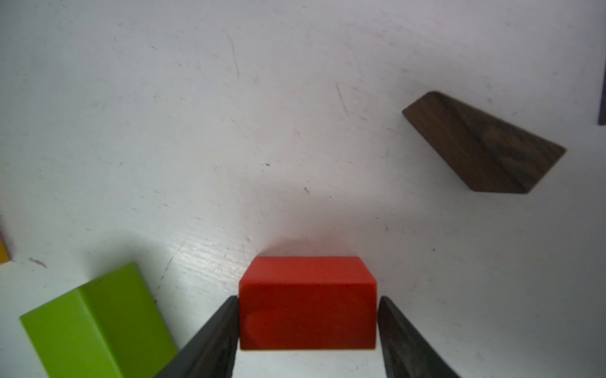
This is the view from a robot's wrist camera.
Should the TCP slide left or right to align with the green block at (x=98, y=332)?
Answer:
Left.
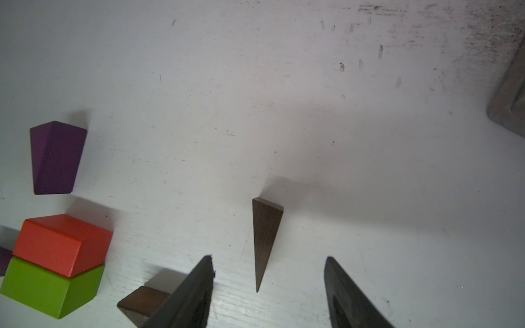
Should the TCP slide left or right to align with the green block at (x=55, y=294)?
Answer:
Left.
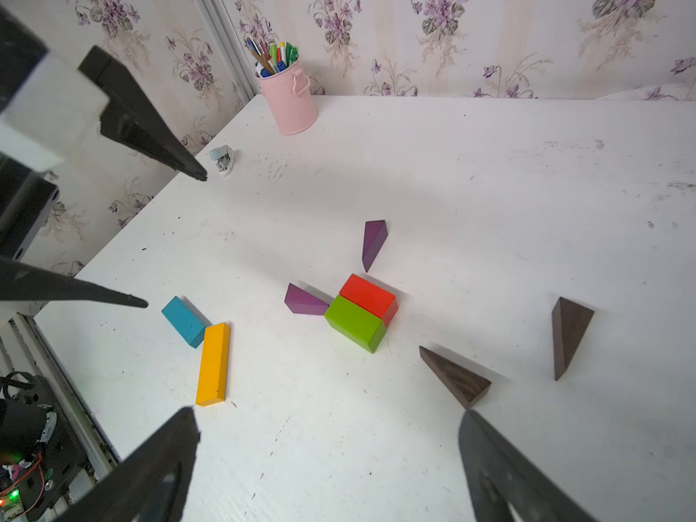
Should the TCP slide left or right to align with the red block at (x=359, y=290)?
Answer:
Right.
